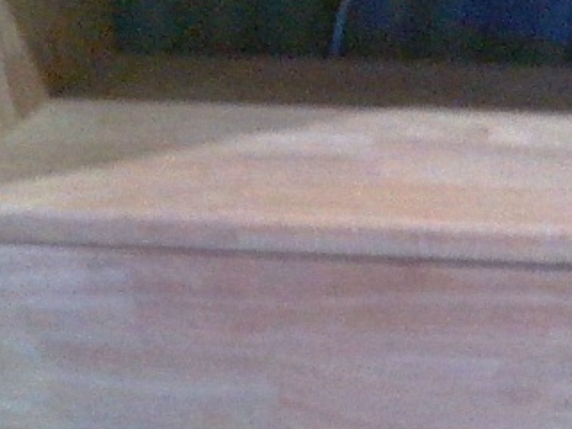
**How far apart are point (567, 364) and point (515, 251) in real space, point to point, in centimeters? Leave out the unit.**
7

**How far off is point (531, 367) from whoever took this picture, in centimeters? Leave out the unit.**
33

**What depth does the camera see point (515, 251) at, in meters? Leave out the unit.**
0.30

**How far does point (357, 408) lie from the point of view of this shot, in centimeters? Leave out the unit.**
35

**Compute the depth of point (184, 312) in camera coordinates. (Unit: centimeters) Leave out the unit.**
34

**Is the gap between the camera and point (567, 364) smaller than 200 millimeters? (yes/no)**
no

